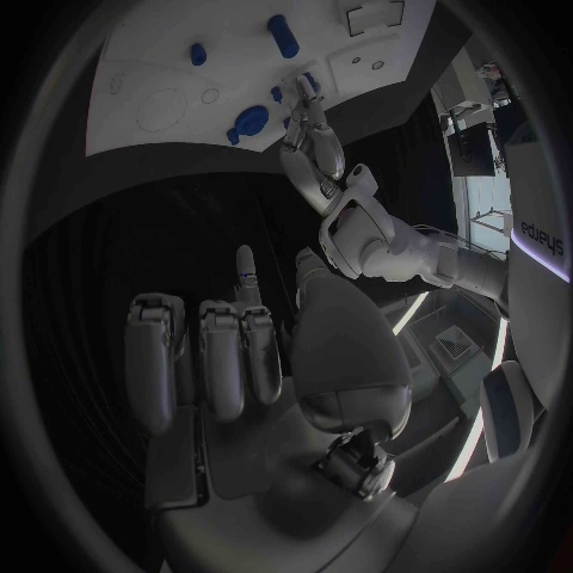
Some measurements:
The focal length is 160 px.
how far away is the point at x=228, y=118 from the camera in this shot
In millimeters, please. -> Approximately 197 millimeters
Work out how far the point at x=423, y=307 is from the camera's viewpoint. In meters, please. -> Approximately 2.070 meters
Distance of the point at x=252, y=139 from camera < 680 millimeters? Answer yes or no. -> Yes
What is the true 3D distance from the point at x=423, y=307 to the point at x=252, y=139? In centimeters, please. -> Approximately 305.2 centimeters
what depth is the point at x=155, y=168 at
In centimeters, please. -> Approximately 20.2 centimeters
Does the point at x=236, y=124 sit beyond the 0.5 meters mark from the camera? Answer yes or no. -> No
